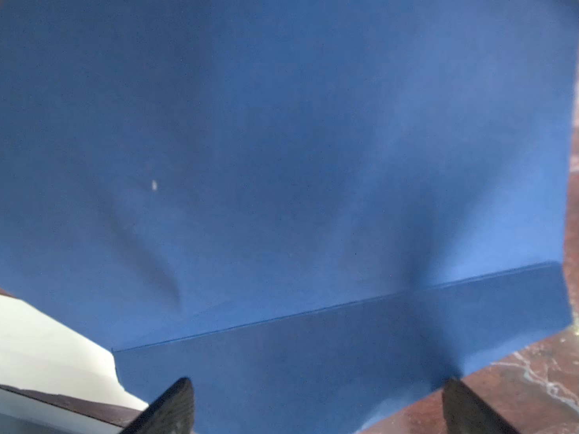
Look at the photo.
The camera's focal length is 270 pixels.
> What move in the plane perpendicular to the gripper's axis makes the tool tip face the blue envelope head-on?
[a] left: 1.6 cm, then up: 6.6 cm
[b] left: 1.6 cm, then down: 6.6 cm
a
> How far forward until the jaws are level with the blue envelope?
1.1 cm
